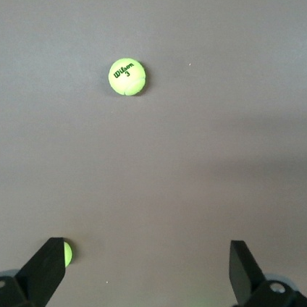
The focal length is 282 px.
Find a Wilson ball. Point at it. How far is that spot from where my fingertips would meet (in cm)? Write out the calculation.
Where the fingertips would meet: at (147, 256), depth ≈ 16.4 cm
Wilson ball: at (127, 76), depth ≈ 50.3 cm
Ahead = object depth - fingertip depth = 50.3 - 16.4 = 33.9 cm
Right of the fingertips ≈ -5.8 cm
Down from the fingertips ≈ -19.3 cm
Distance = √(ahead² + right² + down²) = √(33.9² + (-5.8)² + (-19.3)²) = 39.4 cm
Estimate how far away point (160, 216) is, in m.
0.624
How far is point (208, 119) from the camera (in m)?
0.575
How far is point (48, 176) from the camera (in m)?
0.615
